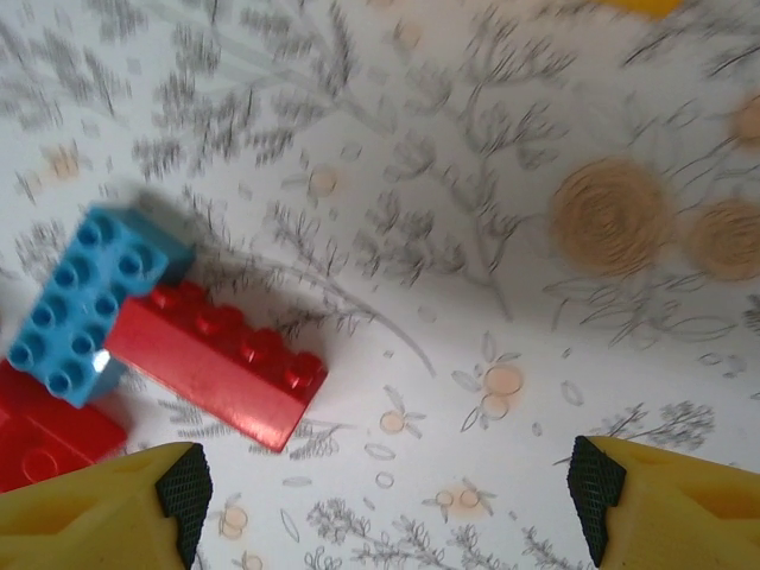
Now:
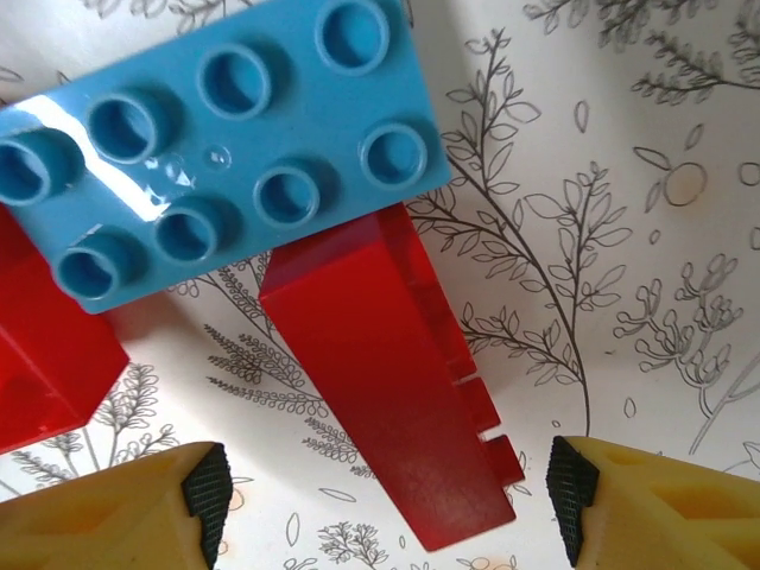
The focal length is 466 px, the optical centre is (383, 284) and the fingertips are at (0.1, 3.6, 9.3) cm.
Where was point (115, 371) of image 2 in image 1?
[116, 440]
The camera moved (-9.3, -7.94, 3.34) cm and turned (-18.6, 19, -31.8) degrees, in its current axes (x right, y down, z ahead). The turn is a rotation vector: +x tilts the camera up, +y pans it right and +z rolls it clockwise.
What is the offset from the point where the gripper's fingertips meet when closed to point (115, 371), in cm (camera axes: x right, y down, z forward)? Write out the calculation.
In image 1: (116, 440)
Lens distortion: small
Without the rotation = (116, 440) rotated by (18.6, -19, 31.8) degrees = (-158, 47)
Parallax in y = 47 - 371 = -324 px
Pixels from centre = 47 - 284 = -237 px
Depth = (focal length * move down - pixels from centre * move ahead) / parallax = (466 * (-7.94) - (-237) * 3.34) / (-324) = (-3700.04 - (-791.58)) / (-324) = -2908.46 / (-324) = 9.0 cm
Right of the camera = (x - centre x) * depth / focal length = (115 - 383) * 9.0 / 466 = -5.2 cm
Down from the camera = (y - centre y) * depth / focal length = (371 - 284) * 9.0 / 466 = 1.7 cm
From the fingertips = (right, down, depth) - fingertips = (-5.2, 1.7, 9.0) - (0.1, 3.6, 9.3) = (-5.3, -1.9, -0.3) cm
Between the fingers? no
